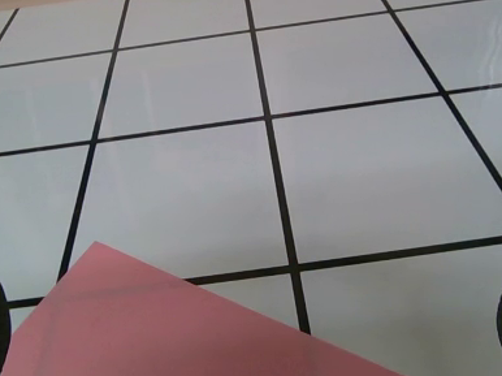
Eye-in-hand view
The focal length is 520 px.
Sideways, where's the pink paper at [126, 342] compared to the fingertips?
Answer:
4.7 cm left.
What's the approach-axis offset to the pink paper from the fingertips?
Answer:
Approximately 6.8 cm.
